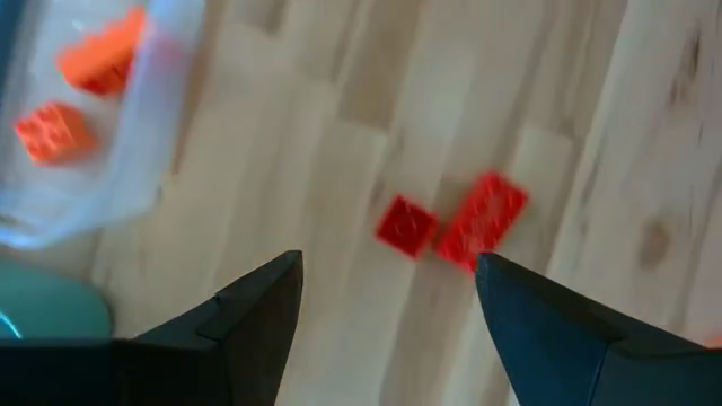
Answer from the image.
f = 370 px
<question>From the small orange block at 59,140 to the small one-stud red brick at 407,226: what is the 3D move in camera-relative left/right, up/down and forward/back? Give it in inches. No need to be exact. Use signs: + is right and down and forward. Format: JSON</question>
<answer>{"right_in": 9, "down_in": 2, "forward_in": 0}</answer>
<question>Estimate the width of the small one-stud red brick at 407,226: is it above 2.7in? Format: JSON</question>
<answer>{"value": false}</answer>
